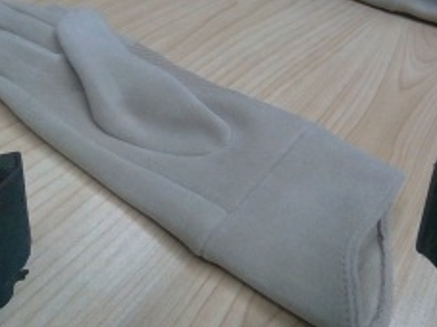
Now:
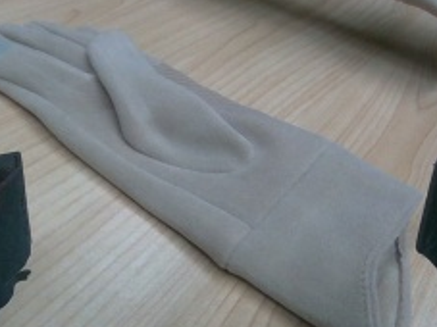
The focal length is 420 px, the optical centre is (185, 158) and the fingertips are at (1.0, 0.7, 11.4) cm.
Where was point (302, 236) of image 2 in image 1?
[281, 220]
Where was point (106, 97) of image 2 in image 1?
[76, 78]
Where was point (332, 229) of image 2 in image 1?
[312, 213]
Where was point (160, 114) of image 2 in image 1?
[133, 96]
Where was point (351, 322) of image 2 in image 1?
[331, 308]
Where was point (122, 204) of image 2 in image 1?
[92, 191]
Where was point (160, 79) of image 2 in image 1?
[134, 60]
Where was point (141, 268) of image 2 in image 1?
[112, 257]
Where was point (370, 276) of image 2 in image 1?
[351, 260]
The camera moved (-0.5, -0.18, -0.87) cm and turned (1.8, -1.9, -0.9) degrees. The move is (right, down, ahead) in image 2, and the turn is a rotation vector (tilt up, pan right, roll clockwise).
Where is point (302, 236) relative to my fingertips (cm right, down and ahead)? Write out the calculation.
In image 1: (281, 220)
Lens distortion: small
Corrected for the turn = (281, 220) rotated by (-1.8, 1.9, 0.9) degrees = (295, 236)
Disparity in x = 295 - 302 = -7 px, too small to triangulate
Depth ≈ 16.3 cm
Right of the camera = (x - centre x) · depth / focal length = (302 - 185) · 16.3 / 420 = 4.5 cm
Down from the camera = (y - centre y) · depth / focal length = (236 - 158) · 16.3 / 420 = 3.0 cm
From the fingertips = (right, down, depth) - fingertips = (4.5, 3.0, 16.3) - (1.0, 0.7, 11.4) = (3.5, 2.3, 4.9) cm
Between the fingers? no
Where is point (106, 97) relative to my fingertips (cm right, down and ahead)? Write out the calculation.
In image 1: (76, 78)
Lens distortion: small
Corrected for the turn = (76, 78) rotated by (-1.8, 1.9, 0.9) degrees = (92, 91)
Disparity in x = 92 - 106 = -14 px
Pixels from centre = 92 - 185 = -93 px
Depth = (focal length · move right - pixels from centre · move ahead) / disparity = (420 · (-0.5) - (-93) · (-0.87)) / (-14) = (-210 - 80.91) / (-14) = -290.91 / (-14) = 20.8 cm
Right of the camera = (x - centre x) · depth / focal length = (106 - 185) · 20.8 / 420 = -3.9 cm
Down from the camera = (y - centre y) · depth / focal length = (97 - 158) · 20.8 / 420 = -3.0 cm
From the fingertips = (right, down, depth) - fingertips = (-3.9, -3.0, 20.8) - (1.0, 0.7, 11.4) = (-4.9, -3.7, 9.4) cm
Between the fingers? no
